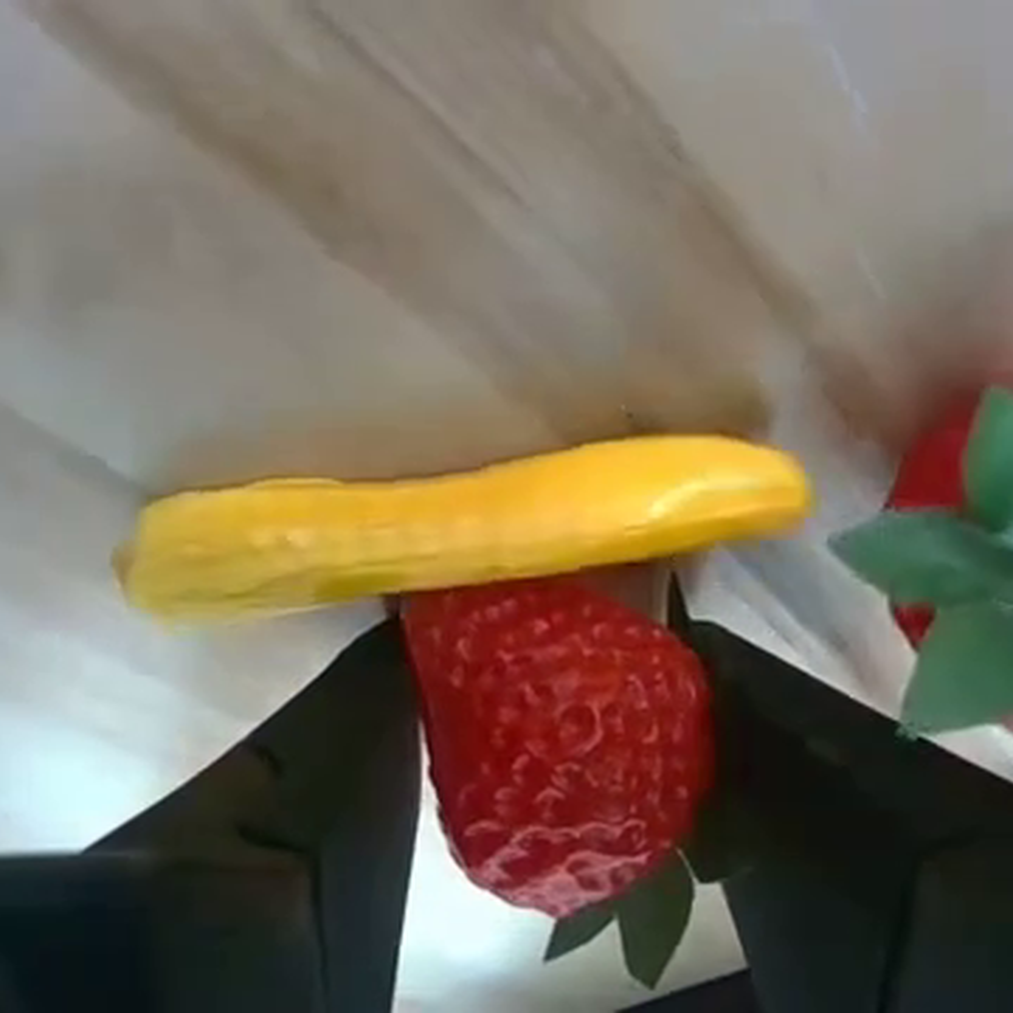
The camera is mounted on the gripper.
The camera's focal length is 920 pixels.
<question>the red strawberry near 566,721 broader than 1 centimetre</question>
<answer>Yep.</answer>
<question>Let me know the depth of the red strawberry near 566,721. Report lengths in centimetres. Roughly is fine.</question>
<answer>About 8 centimetres.</answer>
